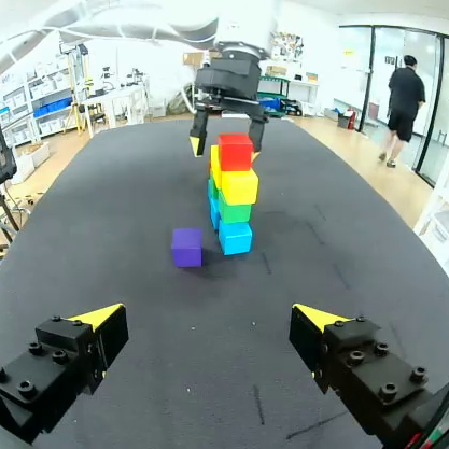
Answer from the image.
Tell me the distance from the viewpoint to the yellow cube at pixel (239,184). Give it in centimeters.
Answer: roughly 21.6 centimeters
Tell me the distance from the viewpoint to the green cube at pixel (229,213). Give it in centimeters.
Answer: roughly 23.9 centimeters
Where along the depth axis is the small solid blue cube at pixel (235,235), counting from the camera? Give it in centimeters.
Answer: roughly 24.1 centimeters
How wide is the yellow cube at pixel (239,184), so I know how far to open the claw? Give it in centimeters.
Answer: roughly 3.6 centimeters
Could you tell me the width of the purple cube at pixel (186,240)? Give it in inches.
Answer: roughly 1.2 inches
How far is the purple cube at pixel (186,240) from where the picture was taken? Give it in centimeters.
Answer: roughly 23.2 centimeters
